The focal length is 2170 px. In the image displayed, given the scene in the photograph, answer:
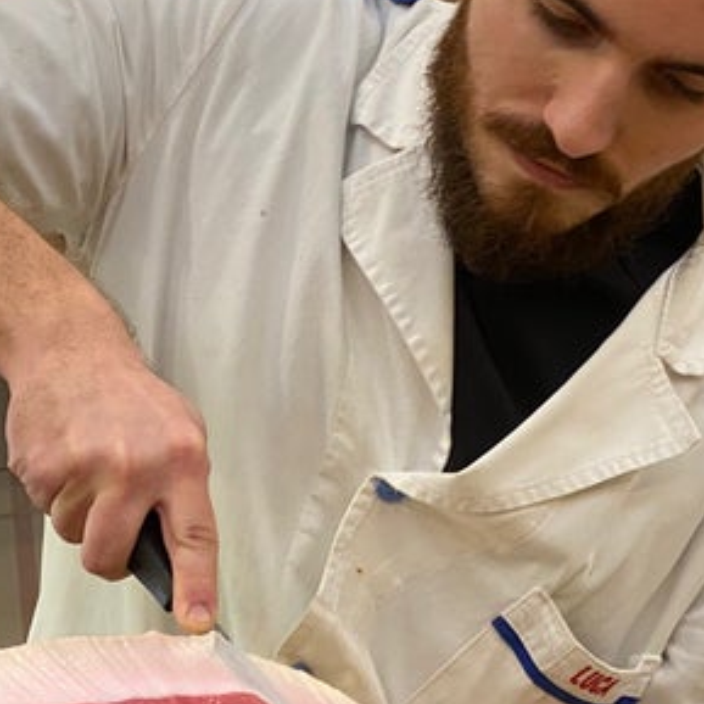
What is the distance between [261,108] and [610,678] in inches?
20.1

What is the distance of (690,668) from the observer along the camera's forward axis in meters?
1.69

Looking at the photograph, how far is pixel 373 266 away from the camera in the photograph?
5.33 ft

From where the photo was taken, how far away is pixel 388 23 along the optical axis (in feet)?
5.74

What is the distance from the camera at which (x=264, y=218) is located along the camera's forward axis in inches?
64.7

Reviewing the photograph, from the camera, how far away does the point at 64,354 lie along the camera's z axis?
3.83 feet

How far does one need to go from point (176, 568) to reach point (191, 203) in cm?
64

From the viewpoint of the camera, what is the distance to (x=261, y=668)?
1.13 m

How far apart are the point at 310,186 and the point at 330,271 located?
0.23 feet

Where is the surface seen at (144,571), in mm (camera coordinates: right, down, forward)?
(-104, 110, 1083)

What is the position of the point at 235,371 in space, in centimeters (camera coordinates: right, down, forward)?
(-9, 1, 163)

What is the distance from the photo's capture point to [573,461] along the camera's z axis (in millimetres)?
1620

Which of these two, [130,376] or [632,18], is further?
[632,18]

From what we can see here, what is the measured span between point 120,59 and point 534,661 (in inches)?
21.6

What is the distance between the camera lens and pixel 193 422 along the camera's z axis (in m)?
1.09

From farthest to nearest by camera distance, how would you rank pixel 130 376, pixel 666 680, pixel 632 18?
pixel 666 680, pixel 632 18, pixel 130 376

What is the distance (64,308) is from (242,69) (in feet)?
1.65

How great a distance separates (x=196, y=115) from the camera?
1.66 meters

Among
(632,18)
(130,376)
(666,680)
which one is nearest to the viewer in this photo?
(130,376)

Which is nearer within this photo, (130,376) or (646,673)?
(130,376)

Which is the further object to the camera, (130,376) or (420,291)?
(420,291)

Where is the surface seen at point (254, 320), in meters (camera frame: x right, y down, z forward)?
(-0.07, -0.02, 1.63)

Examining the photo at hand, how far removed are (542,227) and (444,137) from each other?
105mm
